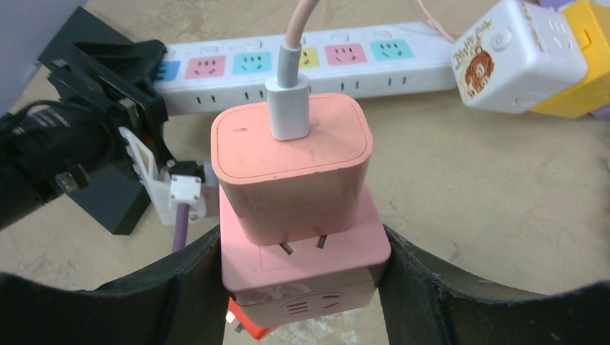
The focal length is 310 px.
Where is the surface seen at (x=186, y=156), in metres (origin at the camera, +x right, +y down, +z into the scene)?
(-0.150, -0.025, 0.377)

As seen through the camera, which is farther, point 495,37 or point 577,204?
point 577,204

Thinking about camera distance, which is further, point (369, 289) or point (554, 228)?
point (554, 228)

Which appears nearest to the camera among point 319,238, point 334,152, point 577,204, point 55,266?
point 334,152

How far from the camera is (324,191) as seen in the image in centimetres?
9.0

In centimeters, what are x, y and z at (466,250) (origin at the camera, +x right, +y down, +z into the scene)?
(14.1, 6.7, 28.1)

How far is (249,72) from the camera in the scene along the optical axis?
10.50 inches

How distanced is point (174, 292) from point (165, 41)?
44.7 cm

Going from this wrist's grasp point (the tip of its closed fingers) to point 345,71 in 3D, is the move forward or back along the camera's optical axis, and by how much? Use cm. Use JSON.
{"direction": "forward", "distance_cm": 11.7}

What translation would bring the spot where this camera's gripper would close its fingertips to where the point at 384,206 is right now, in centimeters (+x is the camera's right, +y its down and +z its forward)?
(7.4, 0.3, 15.9)

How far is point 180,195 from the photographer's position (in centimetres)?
21.2

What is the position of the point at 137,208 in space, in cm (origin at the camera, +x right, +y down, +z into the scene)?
(-20.1, 3.6, 36.1)

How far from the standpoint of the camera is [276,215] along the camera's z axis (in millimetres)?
96

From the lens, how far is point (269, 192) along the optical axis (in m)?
0.087

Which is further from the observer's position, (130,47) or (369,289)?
(130,47)

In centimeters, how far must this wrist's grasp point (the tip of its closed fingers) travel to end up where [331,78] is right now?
16.1

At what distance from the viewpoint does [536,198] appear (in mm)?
276

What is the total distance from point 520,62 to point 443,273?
18.0cm

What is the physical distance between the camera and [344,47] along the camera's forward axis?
283 mm

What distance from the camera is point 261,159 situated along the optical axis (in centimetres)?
8.6

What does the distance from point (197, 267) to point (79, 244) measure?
0.398 meters

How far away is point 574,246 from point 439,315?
27.2cm

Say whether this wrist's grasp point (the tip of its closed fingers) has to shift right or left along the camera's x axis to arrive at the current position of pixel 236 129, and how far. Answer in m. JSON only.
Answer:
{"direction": "left", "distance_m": 0.020}

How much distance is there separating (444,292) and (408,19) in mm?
352

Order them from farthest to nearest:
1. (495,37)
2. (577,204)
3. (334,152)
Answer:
(577,204) → (495,37) → (334,152)

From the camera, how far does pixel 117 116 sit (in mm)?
213

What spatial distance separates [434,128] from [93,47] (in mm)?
314
